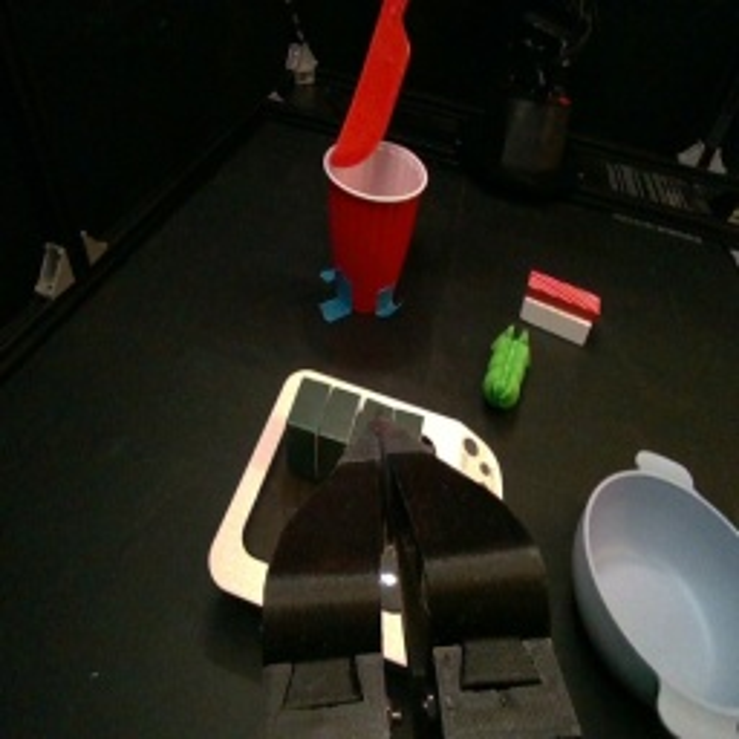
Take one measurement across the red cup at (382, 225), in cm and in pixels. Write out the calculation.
Real size ~ 8.2 cm
Edge pixels: (329, 230), (413, 223)
Size in pixels = sqrt((413 - 329)**2 + (230 - 223)**2) = 84 px
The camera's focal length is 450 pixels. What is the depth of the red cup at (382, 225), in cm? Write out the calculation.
Distance = focal length * real size / size in pixels = 450 * 8.2 / 84 = 43.9 cm
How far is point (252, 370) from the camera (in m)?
0.412
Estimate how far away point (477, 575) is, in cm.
7.2
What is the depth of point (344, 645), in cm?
7.0
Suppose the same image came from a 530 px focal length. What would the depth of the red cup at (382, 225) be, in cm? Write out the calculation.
Distance = focal length * real size / size in pixels = 530 * 8.2 / 84 = 51.7 cm
